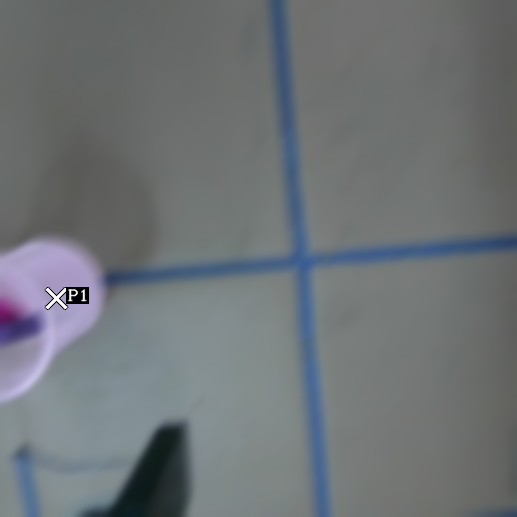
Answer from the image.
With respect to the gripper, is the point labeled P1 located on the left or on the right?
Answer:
left
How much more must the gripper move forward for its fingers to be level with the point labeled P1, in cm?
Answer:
19.5
